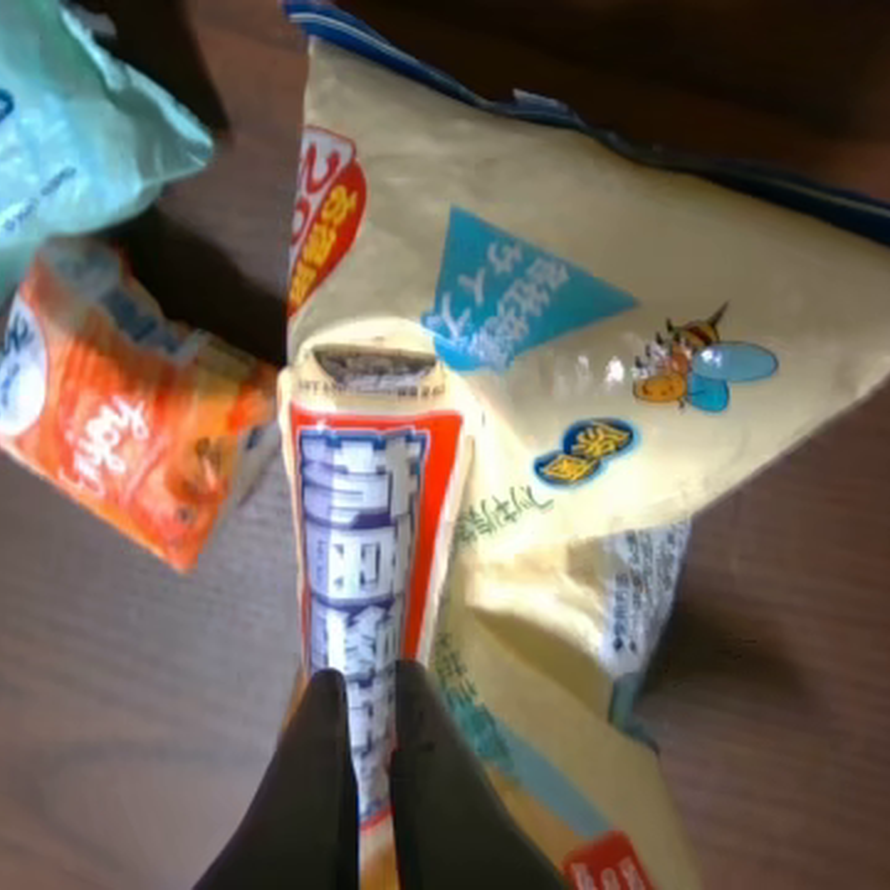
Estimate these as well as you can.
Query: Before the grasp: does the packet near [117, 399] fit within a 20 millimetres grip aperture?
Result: no
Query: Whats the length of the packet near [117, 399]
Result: around 67 millimetres
